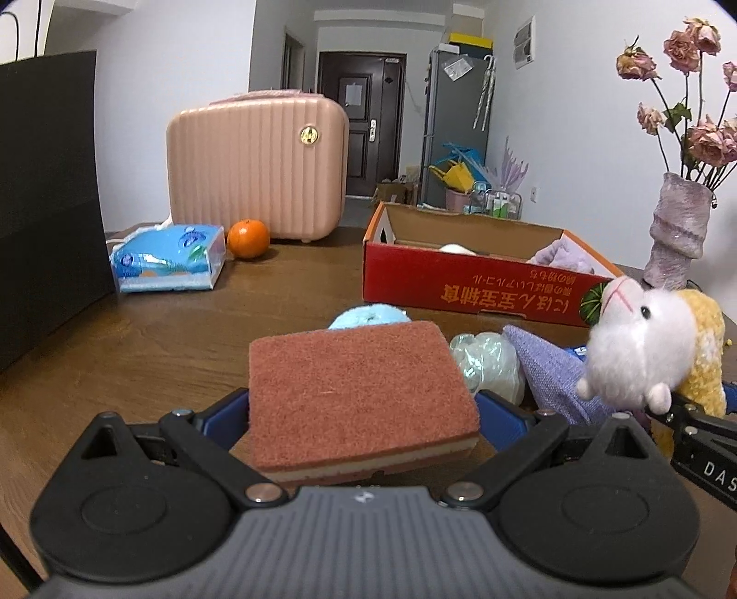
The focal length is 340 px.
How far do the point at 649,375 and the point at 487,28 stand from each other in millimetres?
3707

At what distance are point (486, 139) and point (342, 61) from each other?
8.465 feet

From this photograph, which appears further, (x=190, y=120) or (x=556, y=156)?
(x=556, y=156)

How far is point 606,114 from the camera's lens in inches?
36.50

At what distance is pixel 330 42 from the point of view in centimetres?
361.5

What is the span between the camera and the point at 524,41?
1566 millimetres

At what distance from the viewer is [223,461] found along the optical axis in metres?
0.07

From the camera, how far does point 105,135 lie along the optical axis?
2.31 metres

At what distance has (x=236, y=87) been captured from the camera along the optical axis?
2164mm

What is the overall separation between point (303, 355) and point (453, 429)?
7.2cm

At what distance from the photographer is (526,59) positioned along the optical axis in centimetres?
159.4

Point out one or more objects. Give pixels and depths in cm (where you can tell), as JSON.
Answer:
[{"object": "red-brown sponge", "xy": [359, 392], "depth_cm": 13.7}, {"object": "black bag", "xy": [46, 194]}, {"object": "purple cloth", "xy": [560, 258], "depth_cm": 33.5}, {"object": "tissue pack", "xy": [168, 263], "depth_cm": 35.6}, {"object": "pink suitcase", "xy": [258, 161], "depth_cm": 47.5}, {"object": "clear plastic bag", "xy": [488, 364]}]

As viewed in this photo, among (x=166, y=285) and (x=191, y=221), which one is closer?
(x=166, y=285)

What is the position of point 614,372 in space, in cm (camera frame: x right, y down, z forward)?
(10.5, 2.7, 11.6)

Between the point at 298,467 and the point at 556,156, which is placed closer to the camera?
the point at 298,467

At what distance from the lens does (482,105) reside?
98.61 inches

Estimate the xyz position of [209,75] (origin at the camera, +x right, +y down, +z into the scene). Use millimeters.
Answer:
(-1259, -1876, 2097)

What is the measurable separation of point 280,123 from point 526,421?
0.50 m
